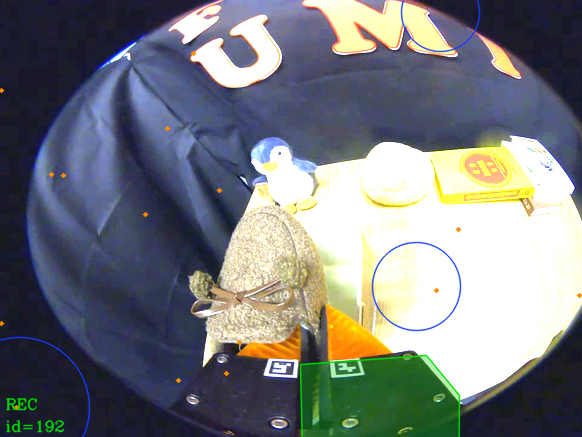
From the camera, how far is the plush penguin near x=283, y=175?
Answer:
Approximately 48.4 centimetres.
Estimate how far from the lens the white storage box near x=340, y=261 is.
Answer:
Approximately 33.9 centimetres.
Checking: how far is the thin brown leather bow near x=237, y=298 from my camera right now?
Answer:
Approximately 11.4 centimetres.
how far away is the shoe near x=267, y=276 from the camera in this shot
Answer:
Approximately 12.3 centimetres.
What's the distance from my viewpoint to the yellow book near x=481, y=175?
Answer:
Approximately 29.2 centimetres.
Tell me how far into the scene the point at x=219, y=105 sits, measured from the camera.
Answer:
Approximately 62.4 centimetres.
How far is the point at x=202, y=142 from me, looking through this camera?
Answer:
Approximately 75.6 centimetres.
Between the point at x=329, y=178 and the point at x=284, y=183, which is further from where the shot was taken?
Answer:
The point at x=329, y=178.
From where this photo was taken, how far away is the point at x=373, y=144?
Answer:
Approximately 58.1 centimetres.
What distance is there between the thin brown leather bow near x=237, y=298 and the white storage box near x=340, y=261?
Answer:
Approximately 25.8 centimetres.
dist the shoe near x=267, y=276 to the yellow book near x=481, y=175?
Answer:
Approximately 51.0 centimetres.
